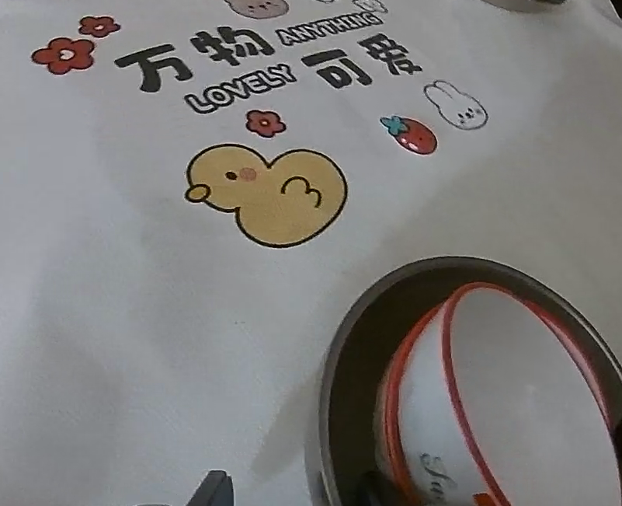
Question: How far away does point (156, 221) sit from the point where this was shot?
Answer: Point (156, 221) lies at roughly 22.7 centimetres from the camera.

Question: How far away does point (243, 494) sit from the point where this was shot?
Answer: Point (243, 494) lies at roughly 17.5 centimetres from the camera.

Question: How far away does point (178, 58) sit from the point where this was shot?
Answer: Point (178, 58) lies at roughly 29.0 centimetres from the camera.

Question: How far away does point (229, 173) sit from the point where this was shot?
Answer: Point (229, 173) lies at roughly 25.3 centimetres from the camera.

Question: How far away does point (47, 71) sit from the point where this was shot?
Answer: Point (47, 71) lies at roughly 25.7 centimetres from the camera.

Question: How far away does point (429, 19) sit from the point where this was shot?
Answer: Point (429, 19) lies at roughly 40.5 centimetres from the camera.

